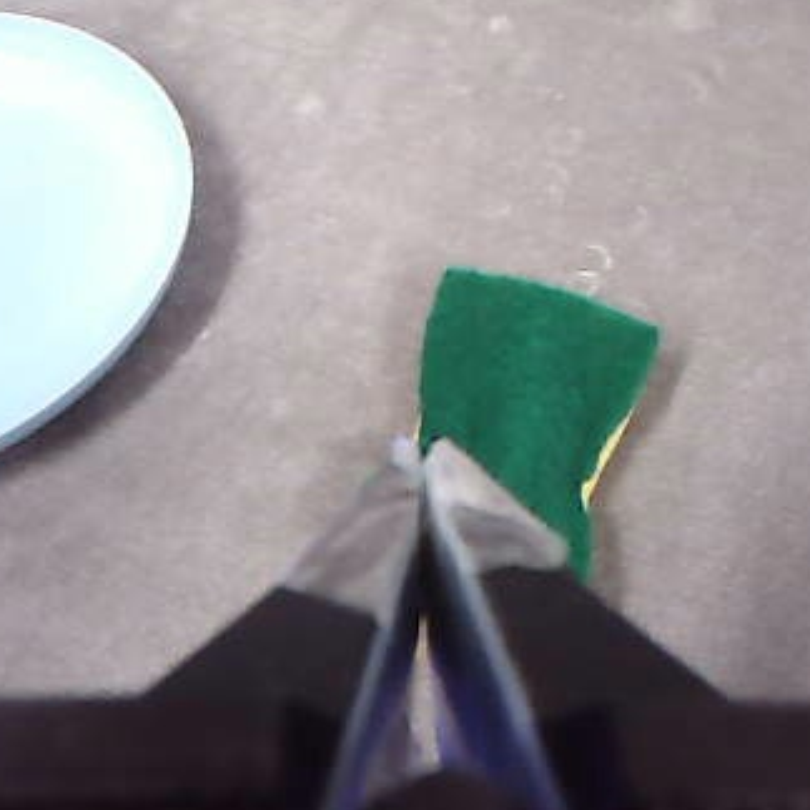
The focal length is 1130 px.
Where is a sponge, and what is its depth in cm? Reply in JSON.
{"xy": [532, 379], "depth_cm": 31.7}
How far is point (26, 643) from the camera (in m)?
0.32
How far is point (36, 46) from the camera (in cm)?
43.2
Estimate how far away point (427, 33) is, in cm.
45.9
